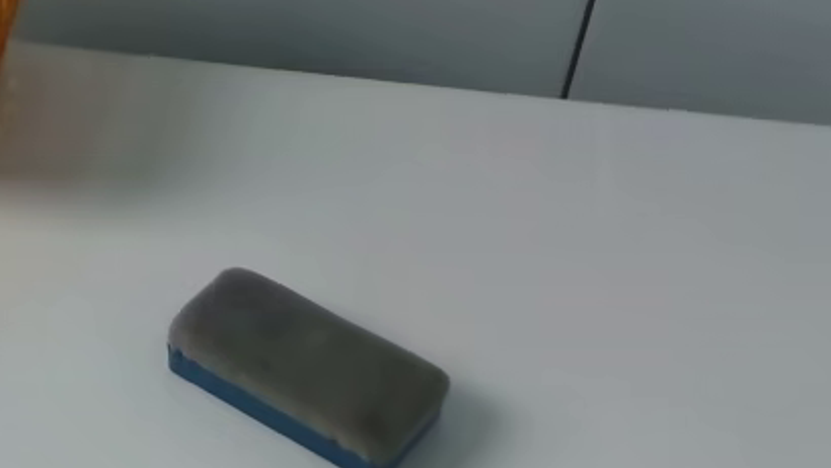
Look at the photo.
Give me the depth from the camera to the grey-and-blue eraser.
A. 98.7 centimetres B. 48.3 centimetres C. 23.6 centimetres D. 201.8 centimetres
B.
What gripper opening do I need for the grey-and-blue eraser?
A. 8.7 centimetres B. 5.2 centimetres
B.
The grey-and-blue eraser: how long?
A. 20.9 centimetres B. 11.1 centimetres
B.
